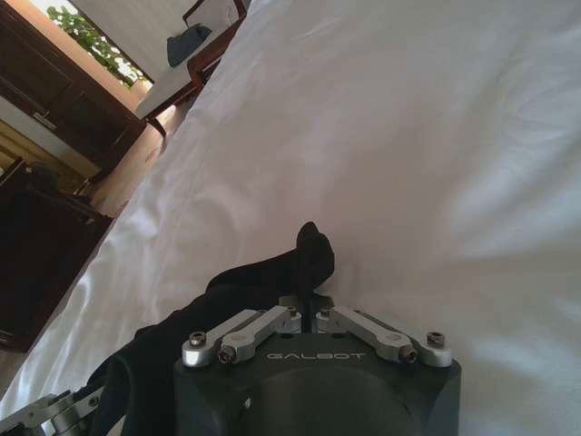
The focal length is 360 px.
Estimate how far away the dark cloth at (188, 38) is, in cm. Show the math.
True size: about 43.6 cm
Edge pixels: (168, 55), (203, 26)
Size in the image = sqrt((203 - 168)^2 + (55 - 26)^2) = 45 px
Depth = focal length * true size / size in the image = 360 * 43.6 / 45 = 348.8 cm
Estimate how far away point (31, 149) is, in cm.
428.2
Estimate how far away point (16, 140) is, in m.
4.192
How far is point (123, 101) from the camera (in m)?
4.697
